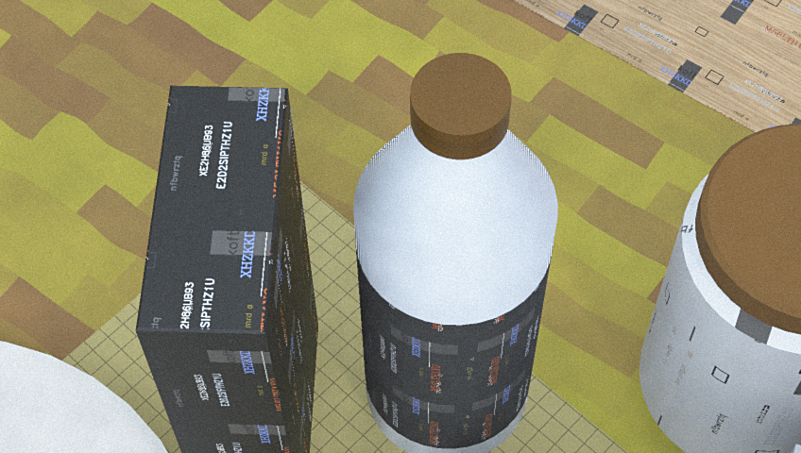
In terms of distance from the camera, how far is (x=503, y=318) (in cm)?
48.2

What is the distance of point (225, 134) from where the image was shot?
1.498ft

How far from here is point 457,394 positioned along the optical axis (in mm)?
525

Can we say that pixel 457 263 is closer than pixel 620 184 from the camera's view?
Yes

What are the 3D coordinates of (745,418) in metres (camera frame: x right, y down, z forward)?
(0.128, 0.072, 0.532)

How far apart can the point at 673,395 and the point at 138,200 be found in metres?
0.257

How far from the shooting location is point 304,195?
65.0 centimetres

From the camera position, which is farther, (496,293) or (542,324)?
(542,324)

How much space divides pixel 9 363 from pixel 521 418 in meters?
0.214

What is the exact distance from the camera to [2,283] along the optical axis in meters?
0.630

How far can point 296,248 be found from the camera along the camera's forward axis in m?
0.507

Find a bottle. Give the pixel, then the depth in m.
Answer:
(452, 263), 0.452 m

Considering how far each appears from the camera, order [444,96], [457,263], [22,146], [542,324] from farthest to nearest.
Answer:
1. [22,146]
2. [542,324]
3. [457,263]
4. [444,96]

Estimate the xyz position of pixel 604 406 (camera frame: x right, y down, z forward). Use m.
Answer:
(0.085, 0.075, 0.598)

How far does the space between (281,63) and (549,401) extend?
0.704 ft

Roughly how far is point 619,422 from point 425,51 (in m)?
0.209

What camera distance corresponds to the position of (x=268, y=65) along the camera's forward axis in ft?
2.262

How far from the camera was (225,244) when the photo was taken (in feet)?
1.430
